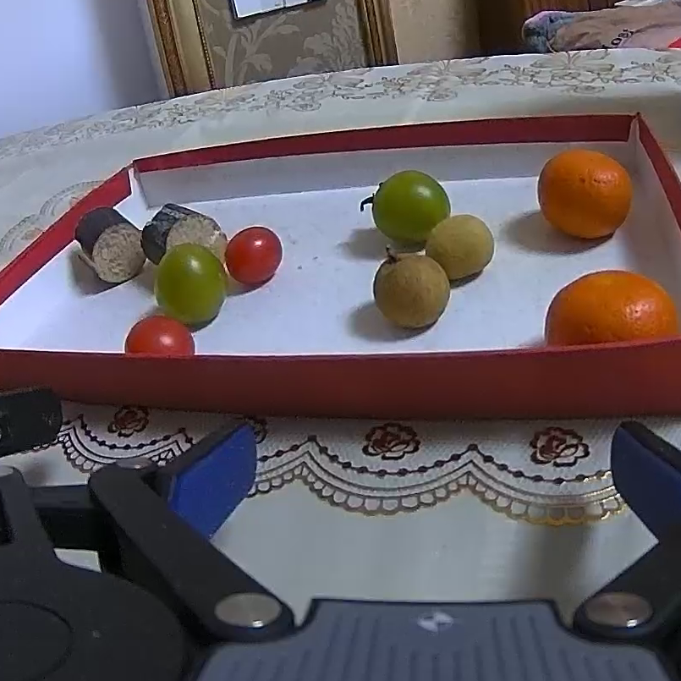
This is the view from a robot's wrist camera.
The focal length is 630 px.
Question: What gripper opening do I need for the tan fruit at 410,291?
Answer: Roughly 0.029 meters.

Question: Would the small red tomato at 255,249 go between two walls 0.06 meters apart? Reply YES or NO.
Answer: YES

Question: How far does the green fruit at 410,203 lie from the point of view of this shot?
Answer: The camera is 0.283 meters from the green fruit at 410,203.

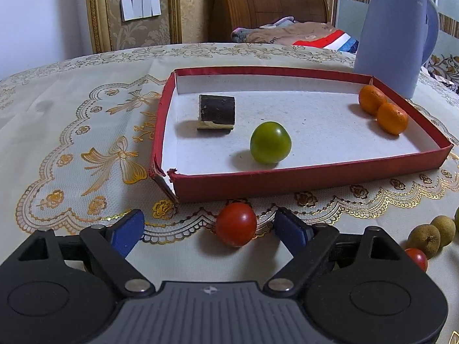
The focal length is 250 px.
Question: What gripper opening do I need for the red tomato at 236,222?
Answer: Roughly 0.025 meters.

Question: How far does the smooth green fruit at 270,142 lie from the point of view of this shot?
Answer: The camera is 0.189 meters from the smooth green fruit at 270,142.

